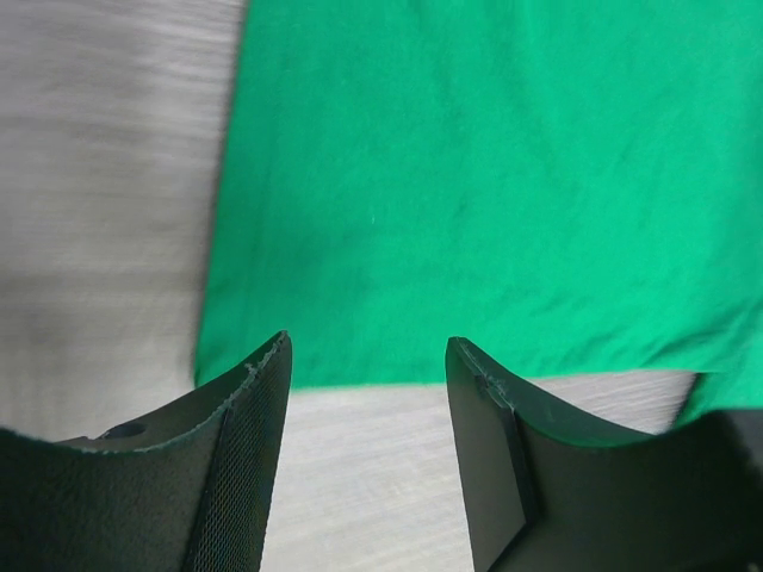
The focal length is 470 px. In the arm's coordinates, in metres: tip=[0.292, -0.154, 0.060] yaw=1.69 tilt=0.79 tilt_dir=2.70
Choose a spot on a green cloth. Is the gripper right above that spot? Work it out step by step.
Green cloth: at (526, 178)
Where the gripper would land: (318, 309)
Gap right in the image ≈ 0.106 m
Gap up in the image ≈ 0.053 m
Image right, in the arm's axes = (cos(yaw), sin(yaw)) = (cos(1.69), sin(1.69)) = (-0.119, 0.993)
Image up, in the arm's axes = (-sin(yaw), cos(yaw)) = (-0.993, -0.119)
Move = gap right × image right + gap up × image up = 0.106 × (-0.119, 0.993) + 0.053 × (-0.993, -0.119) = (-0.065, 0.099) m
New position = tip + move = (0.292, -0.154) + (-0.065, 0.099) = (0.227, -0.055) m
Distance to move = √((-0.065)² + 0.099²) = 0.118 m
Lined up (within 0.02 m)? 0.118 ≥ 0.02, so no
